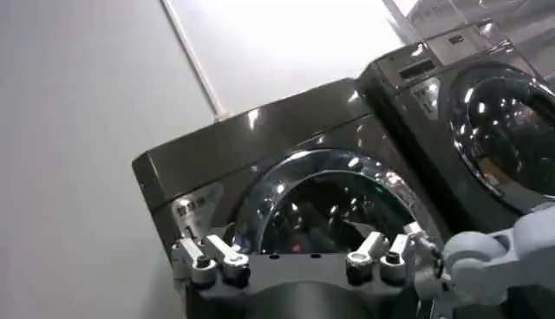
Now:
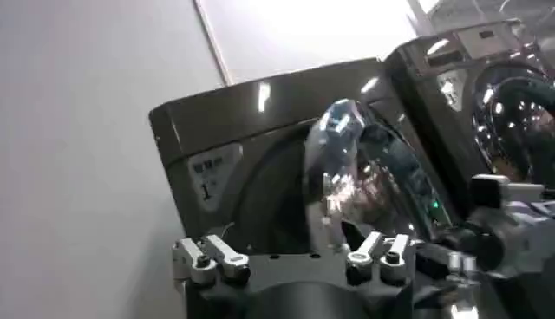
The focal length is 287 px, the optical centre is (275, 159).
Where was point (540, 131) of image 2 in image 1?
[524, 125]
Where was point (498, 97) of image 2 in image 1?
[474, 99]
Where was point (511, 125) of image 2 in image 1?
[495, 122]
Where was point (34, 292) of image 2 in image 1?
out of view
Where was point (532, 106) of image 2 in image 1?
[513, 102]
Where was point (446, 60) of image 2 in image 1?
[418, 70]
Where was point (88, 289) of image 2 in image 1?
out of view
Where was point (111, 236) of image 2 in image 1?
[118, 273]
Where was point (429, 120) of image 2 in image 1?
[408, 132]
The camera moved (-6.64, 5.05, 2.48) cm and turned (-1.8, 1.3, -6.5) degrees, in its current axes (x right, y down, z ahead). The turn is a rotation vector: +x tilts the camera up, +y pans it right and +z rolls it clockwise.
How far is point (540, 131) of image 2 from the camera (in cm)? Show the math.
Same point in image 1: (524, 125)
Lens distortion: small
Without the rotation = (524, 125) rotated by (1.8, -1.3, 6.5) degrees = (516, 144)
Shift in x = 516 - 540 = -24 px
Pixels from centre = 516 - 275 = 241 px
Depth = (focal length * move right - pixels from centre * move ahead) / shift = (287 * (-6.64) - 241 * 2.48) / (-24) = (-1905.68 - 597.68) / (-24) = -2503.36 / (-24) = 104.3 cm
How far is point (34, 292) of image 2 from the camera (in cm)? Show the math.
Same point in image 1: out of view, so can't triangulate
Depth: about 111.4 cm
